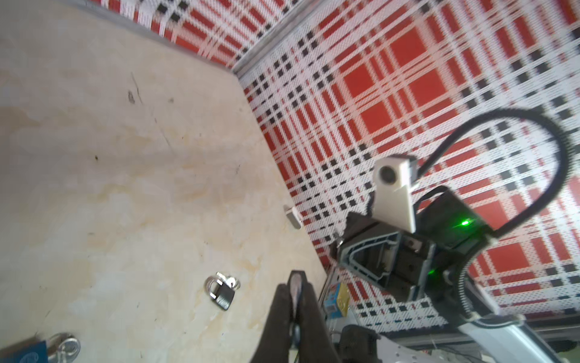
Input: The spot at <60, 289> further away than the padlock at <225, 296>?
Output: no
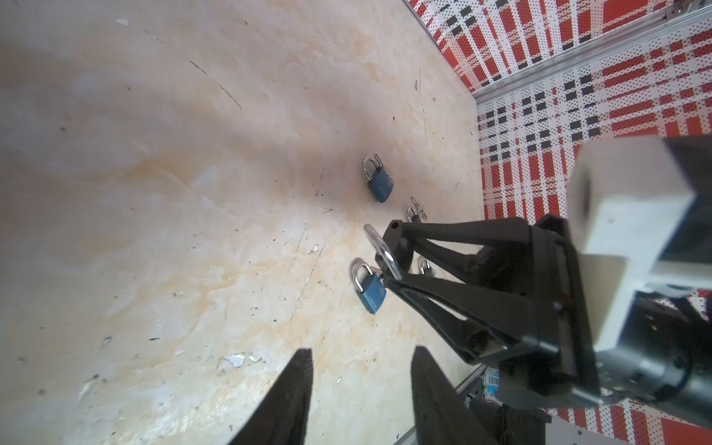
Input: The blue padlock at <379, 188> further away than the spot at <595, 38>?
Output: no
